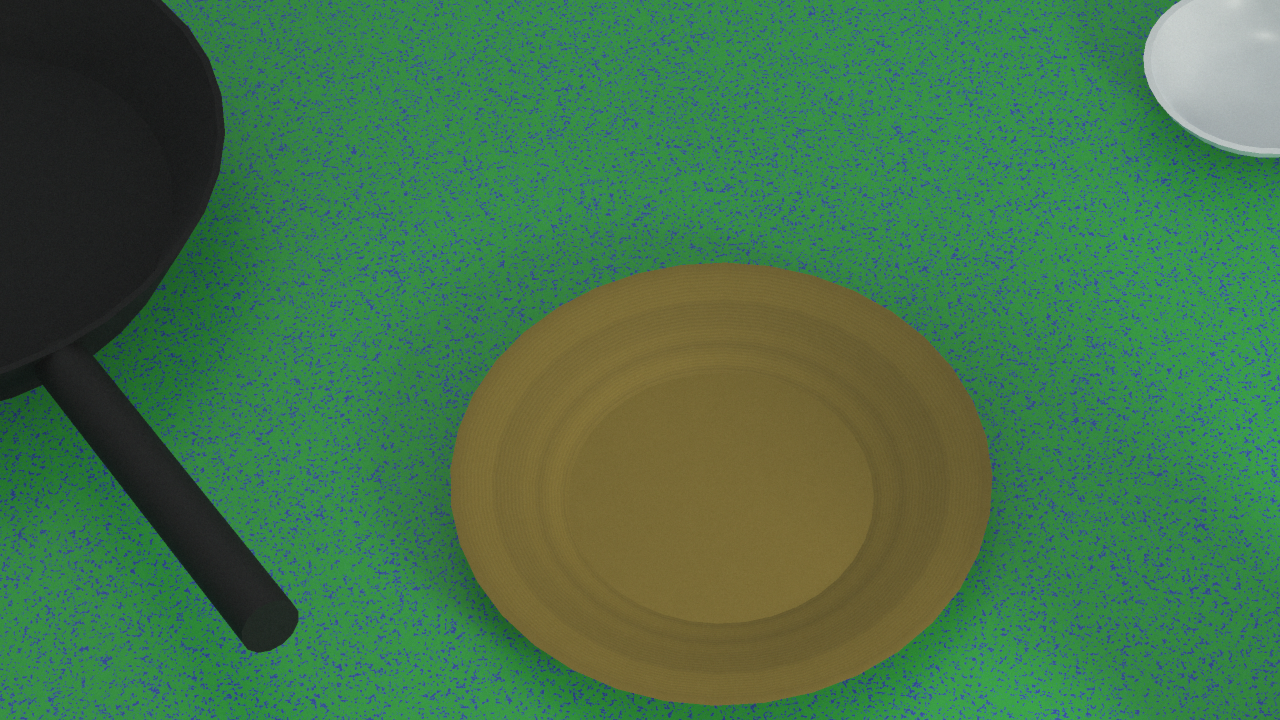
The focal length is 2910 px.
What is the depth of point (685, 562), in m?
1.076
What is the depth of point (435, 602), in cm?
107.3
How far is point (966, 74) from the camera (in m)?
1.228
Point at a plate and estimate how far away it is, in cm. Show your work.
Pixel: (721, 484)
Endpoints: (451, 484), (991, 484)
Size in pixels = 991 - 451 = 540 px
Physical size: about 20.0 cm
Depth = focal length * physical size / size in pixels = 2910 * 20.0 / 540 = 107.8 cm
